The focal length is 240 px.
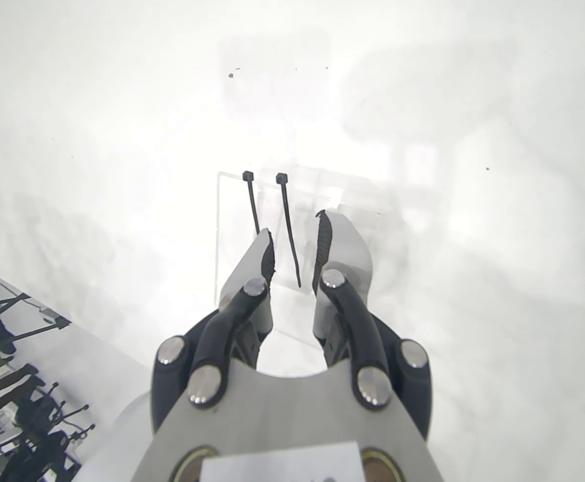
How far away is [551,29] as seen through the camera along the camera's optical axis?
7.9cm

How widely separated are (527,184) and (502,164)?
0.02m

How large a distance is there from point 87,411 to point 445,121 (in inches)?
187.00

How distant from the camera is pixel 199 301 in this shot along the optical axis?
8.85 inches

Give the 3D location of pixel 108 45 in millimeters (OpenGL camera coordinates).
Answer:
(-133, 143, -157)

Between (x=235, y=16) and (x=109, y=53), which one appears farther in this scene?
(x=109, y=53)

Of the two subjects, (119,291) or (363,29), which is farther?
(119,291)

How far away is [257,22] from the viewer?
0.12 metres

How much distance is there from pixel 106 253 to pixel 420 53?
1.086 ft

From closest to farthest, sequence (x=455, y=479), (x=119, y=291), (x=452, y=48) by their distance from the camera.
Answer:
(x=452, y=48) < (x=455, y=479) < (x=119, y=291)

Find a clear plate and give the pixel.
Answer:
(229, 208)

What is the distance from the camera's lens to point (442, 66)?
0.10 m

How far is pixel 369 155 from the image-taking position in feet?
0.40

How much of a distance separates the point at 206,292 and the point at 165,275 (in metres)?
0.05

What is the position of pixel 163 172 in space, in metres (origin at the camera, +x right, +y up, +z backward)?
(-0.105, 0.057, -0.182)

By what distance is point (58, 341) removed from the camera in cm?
247.4

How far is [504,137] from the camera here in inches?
3.90

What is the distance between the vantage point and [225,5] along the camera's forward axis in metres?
0.12
